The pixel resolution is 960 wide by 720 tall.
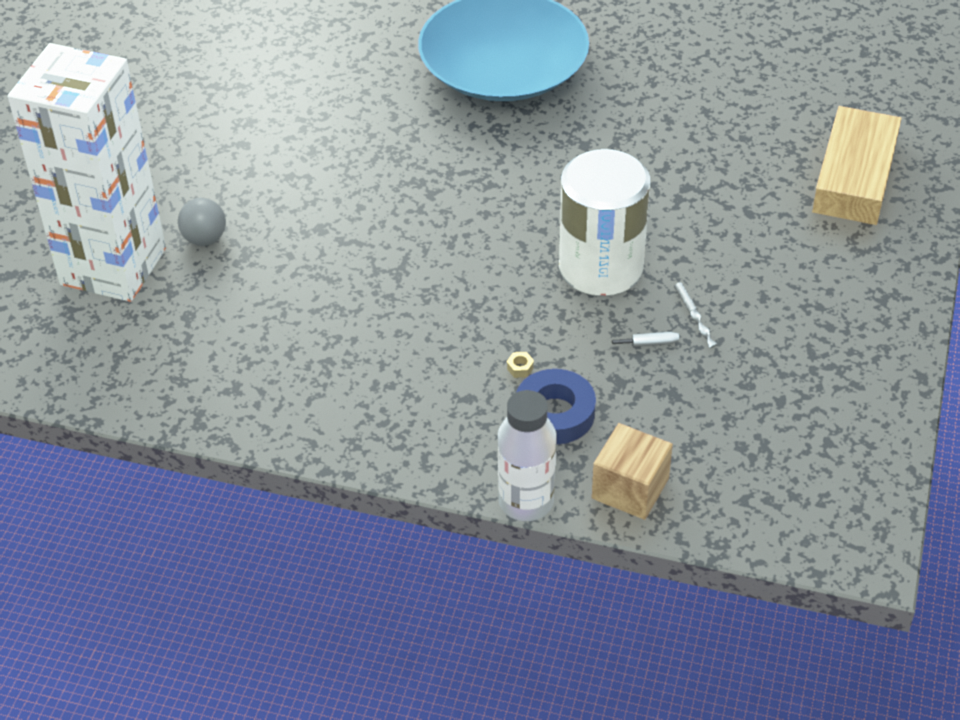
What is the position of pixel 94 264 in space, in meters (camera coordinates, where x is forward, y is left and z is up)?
(1.469, 0.331, 0.082)

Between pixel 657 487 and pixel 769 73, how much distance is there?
0.551 metres

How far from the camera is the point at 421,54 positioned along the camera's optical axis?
1.664 metres

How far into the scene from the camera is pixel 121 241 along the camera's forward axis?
144.4 centimetres

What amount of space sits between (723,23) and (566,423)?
0.576 metres

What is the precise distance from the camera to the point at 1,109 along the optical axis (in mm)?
1670

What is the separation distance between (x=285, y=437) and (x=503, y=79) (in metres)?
0.486

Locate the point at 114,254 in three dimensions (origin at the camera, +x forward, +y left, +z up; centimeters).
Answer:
(145.0, 31.0, 8.9)

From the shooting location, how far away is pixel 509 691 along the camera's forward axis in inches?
83.02

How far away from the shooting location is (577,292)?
1491 millimetres

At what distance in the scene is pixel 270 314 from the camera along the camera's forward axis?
1.479m

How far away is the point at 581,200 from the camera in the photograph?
141.2cm

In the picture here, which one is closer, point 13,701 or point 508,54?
point 508,54

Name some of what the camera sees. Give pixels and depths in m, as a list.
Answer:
- can (603, 222): 1.418 m

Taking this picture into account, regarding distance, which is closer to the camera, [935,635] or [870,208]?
[870,208]

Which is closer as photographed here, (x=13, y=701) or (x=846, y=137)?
(x=846, y=137)

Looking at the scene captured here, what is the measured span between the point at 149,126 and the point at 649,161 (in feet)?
1.580

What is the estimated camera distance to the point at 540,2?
1.723m
